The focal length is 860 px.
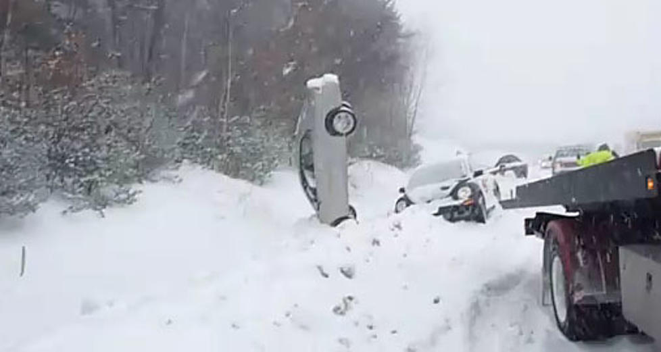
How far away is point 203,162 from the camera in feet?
64.4

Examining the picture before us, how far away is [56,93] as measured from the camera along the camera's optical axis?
13578 millimetres

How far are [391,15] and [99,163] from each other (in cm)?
2346

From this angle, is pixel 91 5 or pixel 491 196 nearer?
pixel 491 196

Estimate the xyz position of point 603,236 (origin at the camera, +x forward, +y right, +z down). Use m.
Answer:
(5.81, 1.83, 0.40)

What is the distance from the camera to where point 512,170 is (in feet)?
62.2

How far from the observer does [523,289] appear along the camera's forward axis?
7.85 meters

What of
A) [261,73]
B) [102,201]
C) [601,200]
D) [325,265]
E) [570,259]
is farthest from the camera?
[261,73]

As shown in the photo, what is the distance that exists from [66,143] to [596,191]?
9880 millimetres

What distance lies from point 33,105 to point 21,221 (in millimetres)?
2644

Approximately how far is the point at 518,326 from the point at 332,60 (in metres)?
23.7

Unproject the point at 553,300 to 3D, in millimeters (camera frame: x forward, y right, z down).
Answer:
(6496, 1674, 940)

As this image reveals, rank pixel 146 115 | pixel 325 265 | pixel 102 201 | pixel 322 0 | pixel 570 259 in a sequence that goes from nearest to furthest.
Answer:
pixel 570 259 < pixel 325 265 < pixel 102 201 < pixel 146 115 < pixel 322 0

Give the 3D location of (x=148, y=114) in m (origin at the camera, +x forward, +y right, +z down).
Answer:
(17.83, -3.76, -1.27)

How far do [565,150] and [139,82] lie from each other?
14.6 m

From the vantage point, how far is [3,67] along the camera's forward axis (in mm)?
16578

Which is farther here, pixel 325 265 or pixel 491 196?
pixel 491 196

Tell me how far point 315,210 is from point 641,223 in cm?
911

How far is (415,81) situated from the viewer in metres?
48.1

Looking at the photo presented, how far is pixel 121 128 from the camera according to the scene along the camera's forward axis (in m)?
15.1

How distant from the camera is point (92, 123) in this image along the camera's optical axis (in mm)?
13430

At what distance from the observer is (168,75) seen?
23.7 m

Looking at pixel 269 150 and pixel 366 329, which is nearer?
pixel 366 329
